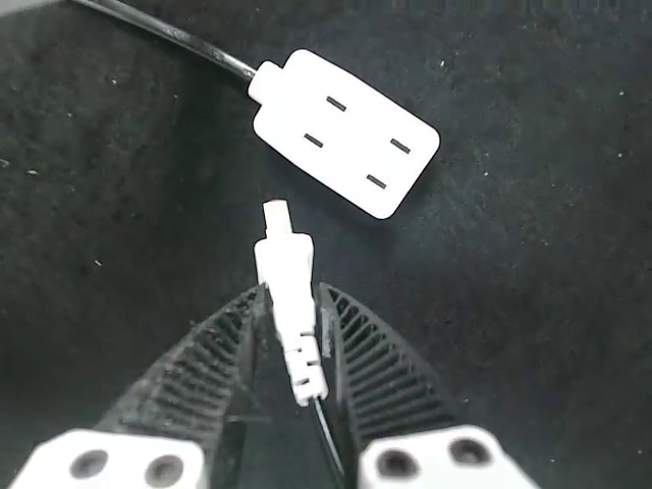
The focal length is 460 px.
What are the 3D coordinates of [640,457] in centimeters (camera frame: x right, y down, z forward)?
(11.6, 8.0, 16.6)

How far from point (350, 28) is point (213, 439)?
0.398 feet

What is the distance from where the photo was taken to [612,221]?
0.502 feet

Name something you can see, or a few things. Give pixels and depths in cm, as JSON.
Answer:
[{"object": "white four-slot outlet socket", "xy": [346, 132], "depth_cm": 13.0}, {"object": "white two-prong plug", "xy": [287, 275], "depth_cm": 12.3}]

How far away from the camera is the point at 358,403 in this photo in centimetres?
8.8

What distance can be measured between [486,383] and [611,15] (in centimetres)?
12.5

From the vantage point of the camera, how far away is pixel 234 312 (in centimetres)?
11.4

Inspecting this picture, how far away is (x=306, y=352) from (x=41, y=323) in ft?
0.343

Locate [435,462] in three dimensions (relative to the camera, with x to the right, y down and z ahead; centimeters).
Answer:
(1.8, 3.5, 7.3)

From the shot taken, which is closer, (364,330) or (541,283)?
(364,330)

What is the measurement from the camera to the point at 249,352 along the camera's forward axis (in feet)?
0.342

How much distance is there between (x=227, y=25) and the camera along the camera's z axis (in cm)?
14.3

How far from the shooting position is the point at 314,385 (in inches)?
4.44

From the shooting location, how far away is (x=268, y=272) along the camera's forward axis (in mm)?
125

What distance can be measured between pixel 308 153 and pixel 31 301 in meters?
0.111

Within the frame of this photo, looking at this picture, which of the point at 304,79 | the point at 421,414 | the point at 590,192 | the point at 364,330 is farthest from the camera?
the point at 590,192

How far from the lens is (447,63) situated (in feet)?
0.475
